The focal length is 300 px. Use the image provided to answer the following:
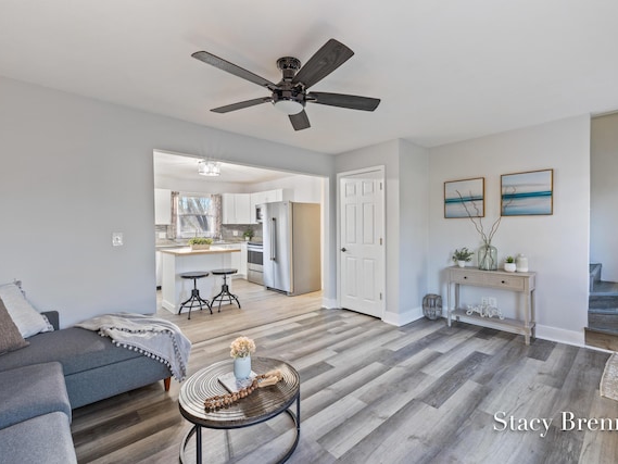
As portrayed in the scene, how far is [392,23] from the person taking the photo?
5.58 ft

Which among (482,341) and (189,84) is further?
(482,341)

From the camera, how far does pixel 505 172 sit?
12.1 ft

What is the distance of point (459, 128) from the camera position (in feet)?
11.7

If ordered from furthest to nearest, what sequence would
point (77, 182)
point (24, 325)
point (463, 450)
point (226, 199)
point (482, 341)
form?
1. point (226, 199)
2. point (482, 341)
3. point (77, 182)
4. point (24, 325)
5. point (463, 450)

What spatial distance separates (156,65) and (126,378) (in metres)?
2.32

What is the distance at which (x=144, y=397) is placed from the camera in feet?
7.90

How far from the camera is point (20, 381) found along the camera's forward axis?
1647 millimetres

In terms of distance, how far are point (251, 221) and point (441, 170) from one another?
509 cm

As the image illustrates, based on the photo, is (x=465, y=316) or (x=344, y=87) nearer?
(x=344, y=87)

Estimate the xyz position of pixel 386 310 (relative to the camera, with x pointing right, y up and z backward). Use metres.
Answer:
(1.09, -1.10, -4.14)

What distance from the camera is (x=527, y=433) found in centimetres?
189

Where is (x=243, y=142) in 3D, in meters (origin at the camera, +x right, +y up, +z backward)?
(-0.82, 1.14, -3.79)

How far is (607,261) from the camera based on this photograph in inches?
154

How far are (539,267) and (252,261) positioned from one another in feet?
18.1

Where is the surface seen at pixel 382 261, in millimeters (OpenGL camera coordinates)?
(1056, -416, -4171)

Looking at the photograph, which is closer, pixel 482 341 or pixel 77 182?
pixel 77 182

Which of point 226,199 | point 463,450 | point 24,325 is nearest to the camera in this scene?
point 463,450

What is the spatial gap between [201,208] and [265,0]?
669 cm

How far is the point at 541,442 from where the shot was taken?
5.89 feet

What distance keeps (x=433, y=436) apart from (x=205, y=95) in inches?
125

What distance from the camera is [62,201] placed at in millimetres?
2684

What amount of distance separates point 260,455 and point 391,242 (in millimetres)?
2971
